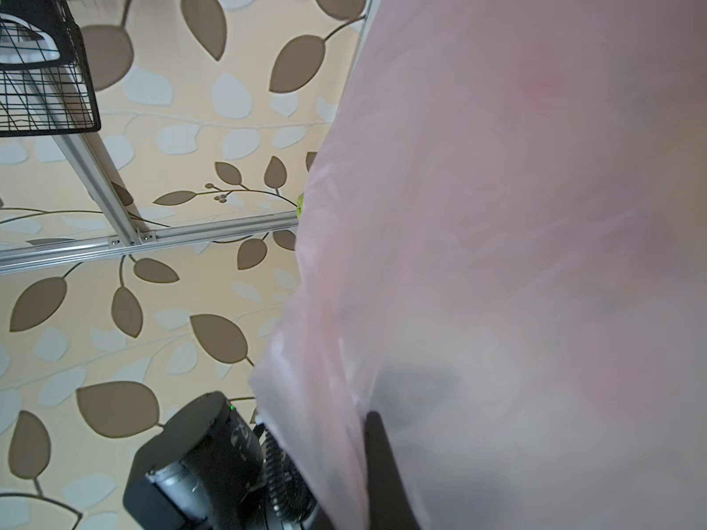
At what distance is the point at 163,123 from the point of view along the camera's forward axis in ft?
1.602

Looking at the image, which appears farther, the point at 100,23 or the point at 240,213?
the point at 240,213

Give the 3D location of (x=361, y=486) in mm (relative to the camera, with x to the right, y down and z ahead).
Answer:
(2, 46, 67)

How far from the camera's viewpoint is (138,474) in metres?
0.190

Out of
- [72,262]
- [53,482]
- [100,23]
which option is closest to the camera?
[100,23]

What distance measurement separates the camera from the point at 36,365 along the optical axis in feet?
1.938

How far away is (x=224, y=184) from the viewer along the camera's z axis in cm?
65.9

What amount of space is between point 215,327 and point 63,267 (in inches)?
13.21

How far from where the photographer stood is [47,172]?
19.53 inches

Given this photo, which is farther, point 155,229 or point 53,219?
point 155,229

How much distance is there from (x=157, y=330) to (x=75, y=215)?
0.263 m

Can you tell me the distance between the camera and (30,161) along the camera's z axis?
472 millimetres

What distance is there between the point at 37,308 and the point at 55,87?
0.547 meters

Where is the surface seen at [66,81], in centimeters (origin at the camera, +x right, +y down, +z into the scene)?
(-26.8, -16.1, 28.4)

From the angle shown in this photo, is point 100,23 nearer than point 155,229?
Yes

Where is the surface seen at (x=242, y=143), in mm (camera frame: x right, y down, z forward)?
(-214, -221, 580)

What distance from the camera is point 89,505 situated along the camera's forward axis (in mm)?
542

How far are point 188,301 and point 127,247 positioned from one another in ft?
0.580

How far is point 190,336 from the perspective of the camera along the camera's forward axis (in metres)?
0.689

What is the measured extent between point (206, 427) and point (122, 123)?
0.482 metres

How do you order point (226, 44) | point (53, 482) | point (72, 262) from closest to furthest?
1. point (226, 44)
2. point (53, 482)
3. point (72, 262)

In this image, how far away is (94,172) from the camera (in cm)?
49.6

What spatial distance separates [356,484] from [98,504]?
743mm
